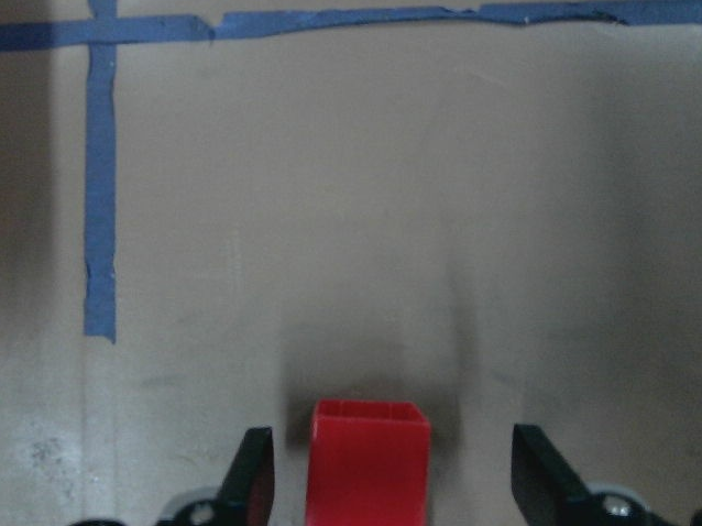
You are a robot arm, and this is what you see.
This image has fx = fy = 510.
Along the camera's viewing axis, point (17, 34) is 17.8 cm out.
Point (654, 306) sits 17.1 cm from the camera.
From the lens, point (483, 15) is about 18.0 cm away.
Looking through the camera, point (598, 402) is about 16.8 cm away.
